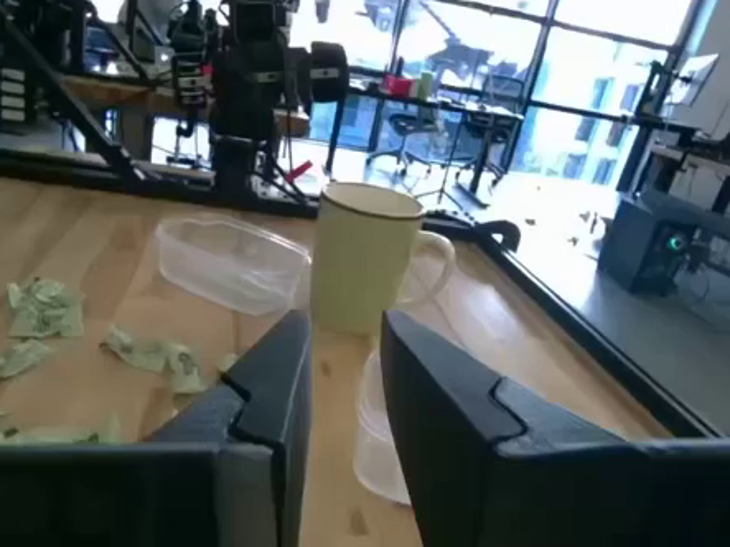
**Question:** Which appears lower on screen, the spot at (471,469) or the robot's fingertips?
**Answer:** The spot at (471,469).

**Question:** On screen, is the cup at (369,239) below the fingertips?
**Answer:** No.

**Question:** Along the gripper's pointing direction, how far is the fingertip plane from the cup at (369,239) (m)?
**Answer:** Roughly 0.320 m.

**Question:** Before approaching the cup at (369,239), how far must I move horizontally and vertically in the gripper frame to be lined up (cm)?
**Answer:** Right by 4.1 cm, then down by 9.4 cm.

